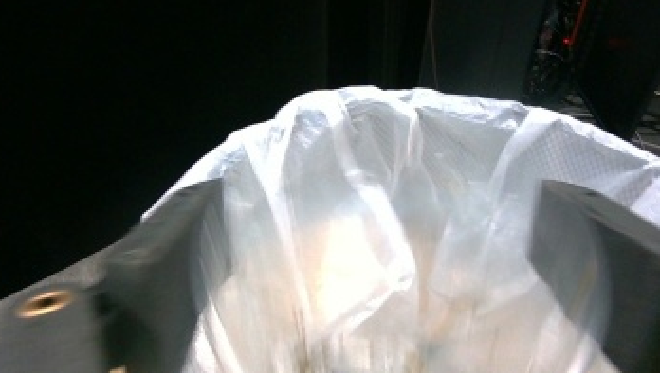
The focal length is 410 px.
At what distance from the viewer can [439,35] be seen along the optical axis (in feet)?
4.62

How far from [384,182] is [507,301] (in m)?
0.11

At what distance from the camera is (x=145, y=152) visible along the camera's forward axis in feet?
3.20

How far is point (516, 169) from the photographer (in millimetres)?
243

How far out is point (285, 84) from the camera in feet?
3.79

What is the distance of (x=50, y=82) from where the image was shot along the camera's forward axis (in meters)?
0.80

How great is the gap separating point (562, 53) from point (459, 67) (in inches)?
24.91

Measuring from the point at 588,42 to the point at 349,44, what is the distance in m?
1.14

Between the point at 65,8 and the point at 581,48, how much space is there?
187.5 centimetres

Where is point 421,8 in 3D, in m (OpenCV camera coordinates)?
(0.306, -0.591, 1.336)

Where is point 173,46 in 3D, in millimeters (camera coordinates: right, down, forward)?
(-347, -312, 914)

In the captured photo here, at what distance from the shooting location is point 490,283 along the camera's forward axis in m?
0.27

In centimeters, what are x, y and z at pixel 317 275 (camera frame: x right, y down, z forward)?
(-0.8, 5.8, 27.0)

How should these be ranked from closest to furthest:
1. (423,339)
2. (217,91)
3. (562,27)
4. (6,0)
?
1. (423,339)
2. (6,0)
3. (217,91)
4. (562,27)

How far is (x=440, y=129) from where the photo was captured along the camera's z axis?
25.0 centimetres

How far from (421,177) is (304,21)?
947 mm

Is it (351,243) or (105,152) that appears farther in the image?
(105,152)

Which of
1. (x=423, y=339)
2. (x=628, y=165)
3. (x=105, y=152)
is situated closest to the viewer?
(x=628, y=165)

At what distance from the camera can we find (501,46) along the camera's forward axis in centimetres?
140.8

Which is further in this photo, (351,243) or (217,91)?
(217,91)

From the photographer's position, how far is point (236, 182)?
8.30 inches

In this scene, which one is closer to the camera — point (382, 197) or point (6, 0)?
point (382, 197)

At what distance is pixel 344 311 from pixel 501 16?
136.5 centimetres
